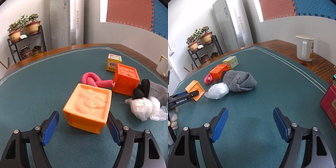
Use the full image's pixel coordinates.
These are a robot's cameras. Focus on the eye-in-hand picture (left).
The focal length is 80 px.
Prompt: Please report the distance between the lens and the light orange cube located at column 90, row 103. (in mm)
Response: 99 mm, roughly.

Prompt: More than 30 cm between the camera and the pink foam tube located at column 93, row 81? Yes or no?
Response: No.

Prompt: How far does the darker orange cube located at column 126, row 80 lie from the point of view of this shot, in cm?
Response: Roughly 15.1 cm.

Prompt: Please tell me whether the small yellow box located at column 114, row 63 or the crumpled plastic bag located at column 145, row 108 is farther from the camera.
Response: It would be the small yellow box.

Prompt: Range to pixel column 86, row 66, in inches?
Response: Roughly 10.9 in from the viewpoint.

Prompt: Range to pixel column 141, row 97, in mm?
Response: About 139 mm.

